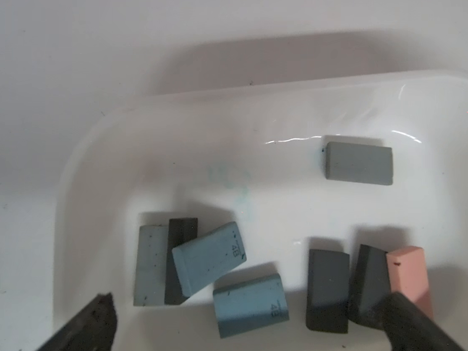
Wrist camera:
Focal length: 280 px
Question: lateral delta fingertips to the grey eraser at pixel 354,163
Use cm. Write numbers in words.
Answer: Eight centimetres to the right

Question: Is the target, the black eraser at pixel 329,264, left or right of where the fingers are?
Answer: Right

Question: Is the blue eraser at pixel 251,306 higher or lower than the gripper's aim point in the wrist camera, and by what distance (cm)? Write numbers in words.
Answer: Seven centimetres down

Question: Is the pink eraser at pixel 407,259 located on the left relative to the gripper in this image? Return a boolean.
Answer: False

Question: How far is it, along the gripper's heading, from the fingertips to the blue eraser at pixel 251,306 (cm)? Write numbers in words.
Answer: Five centimetres

